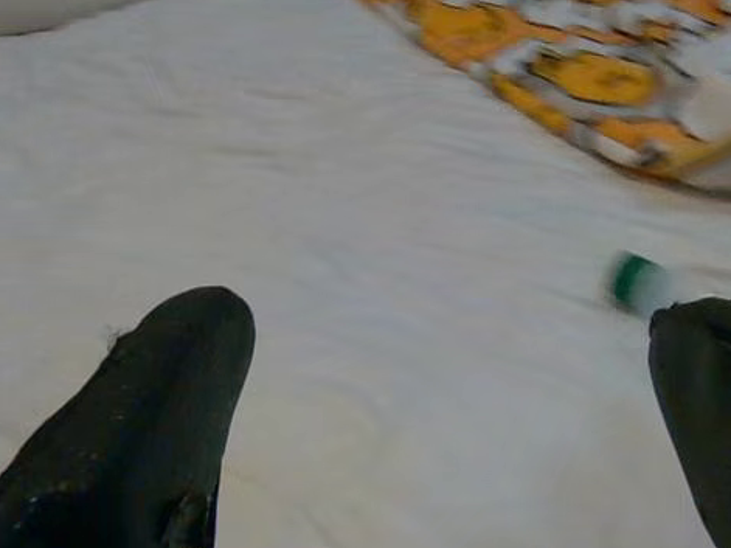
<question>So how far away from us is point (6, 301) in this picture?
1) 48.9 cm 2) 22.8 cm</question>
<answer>1</answer>
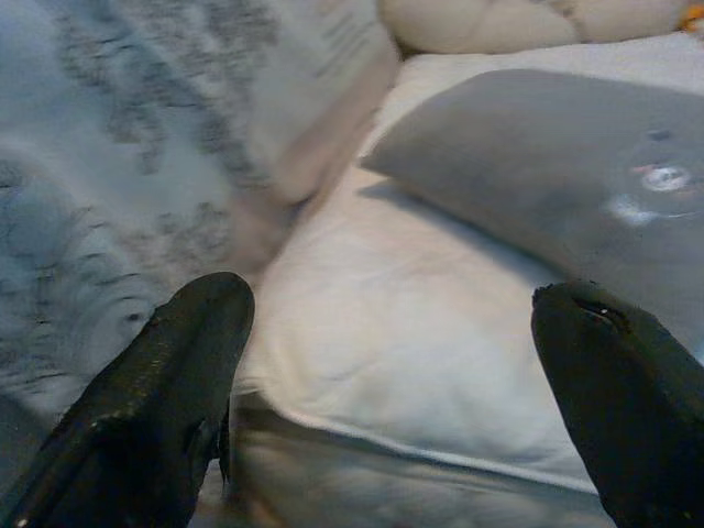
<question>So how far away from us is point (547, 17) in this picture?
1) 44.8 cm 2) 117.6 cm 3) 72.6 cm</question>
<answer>2</answer>
